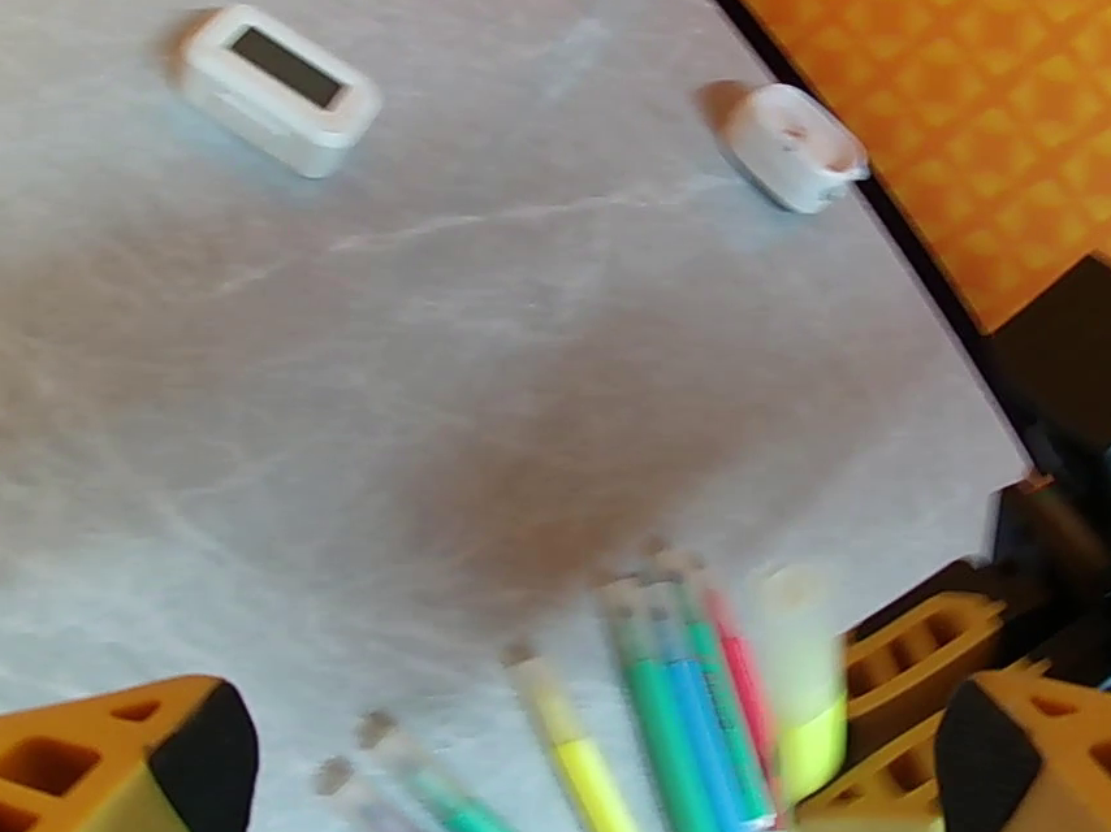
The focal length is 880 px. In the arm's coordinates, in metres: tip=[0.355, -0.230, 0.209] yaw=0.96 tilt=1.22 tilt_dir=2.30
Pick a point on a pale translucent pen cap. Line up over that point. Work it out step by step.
Pale translucent pen cap: pixel (802, 641)
Where the gripper would land: (204, 781)
Offset right in the image ≈ 0.069 m
Offset up in the image ≈ 0.019 m
Image right, in the arm's axes = (cos(yaw), sin(yaw)) = (cos(0.96), sin(0.96)) = (0.574, 0.819)
Image up, in the arm's axes = (-sin(yaw), cos(yaw)) = (-0.819, 0.574)
Move = offset right × image right + offset up × image up = 0.069 × (0.574, 0.819) + 0.019 × (-0.819, 0.574) = (0.024, 0.067) m
Goal = tip + move = (0.355, -0.230) + (0.024, 0.067) = (0.379, -0.163) m
Distance to move = √(0.024² + 0.067²) = 0.071 m
Lined up already (within 0.02 m)? 0.071 ≥ 0.02, so no
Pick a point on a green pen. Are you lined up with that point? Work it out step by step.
Green pen: pixel (679, 568)
Where the gripper would land: (204, 781)
Offset right in the image ≈ 0.193 m
Offset up in the image ≈ 0.115 m
Image right, in the arm's axes = (cos(yaw), sin(yaw)) = (cos(0.96), sin(0.96)) = (0.574, 0.819)
Image up, in the arm's axes = (-sin(yaw), cos(yaw)) = (-0.819, 0.574)
Move = offset right × image right + offset up × image up = 0.193 × (0.574, 0.819) + 0.115 × (-0.819, 0.574) = (0.017, 0.224) m
Goal = tip + move = (0.355, -0.230) + (0.017, 0.224) = (0.372, -0.006) m
Distance to move = √(0.017² + 0.224²) = 0.225 m
Lined up (within 0.02 m)? 0.225 ≥ 0.02, so no
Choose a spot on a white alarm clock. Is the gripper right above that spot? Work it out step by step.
White alarm clock: pixel (251, 73)
Where the gripper would land: (204, 781)
Offset right in the image ≈ -0.042 m, ignoring height (the point only appears right of the landing spot because of the viewpoint)
Offset up in the image ≈ 0.276 m
Image right, in the arm's axes = (cos(yaw), sin(yaw)) = (cos(0.96), sin(0.96)) = (0.574, 0.819)
Image up, in the arm's axes = (-sin(yaw), cos(yaw)) = (-0.819, 0.574)
Move = offset right × image right + offset up × image up = -0.042 × (0.574, 0.819) + 0.276 × (-0.819, 0.574) = (-0.250, 0.124) m
Goal = tip + move = (0.355, -0.230) + (-0.250, 0.124) = (0.105, -0.106) m
Distance to move = √((-0.250)² + 0.124²) = 0.279 m
Lined up (within 0.02 m)? 0.279 ≥ 0.02, so no
